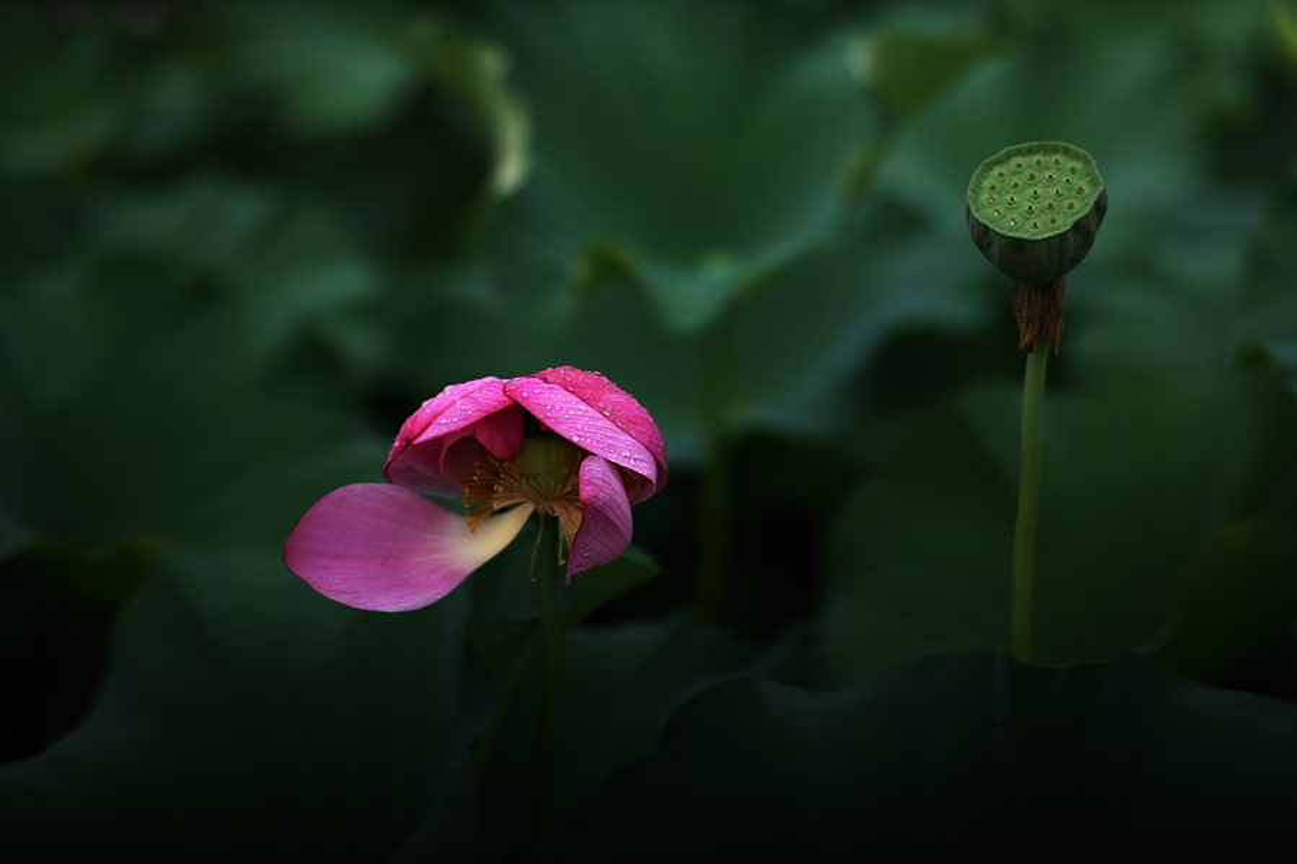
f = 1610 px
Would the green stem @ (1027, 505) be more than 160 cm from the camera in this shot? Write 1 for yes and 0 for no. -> 0
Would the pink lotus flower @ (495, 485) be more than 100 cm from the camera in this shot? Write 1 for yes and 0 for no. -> 0
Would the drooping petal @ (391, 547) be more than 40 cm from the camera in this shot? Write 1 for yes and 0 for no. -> 1
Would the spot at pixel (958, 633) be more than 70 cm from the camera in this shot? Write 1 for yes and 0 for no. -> 1
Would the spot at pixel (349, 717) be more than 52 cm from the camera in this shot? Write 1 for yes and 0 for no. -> 1
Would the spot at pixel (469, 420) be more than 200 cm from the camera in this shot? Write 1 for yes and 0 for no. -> 0
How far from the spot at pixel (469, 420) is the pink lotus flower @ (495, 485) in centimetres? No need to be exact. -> 7 cm
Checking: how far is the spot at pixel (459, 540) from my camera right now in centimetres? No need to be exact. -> 85 cm
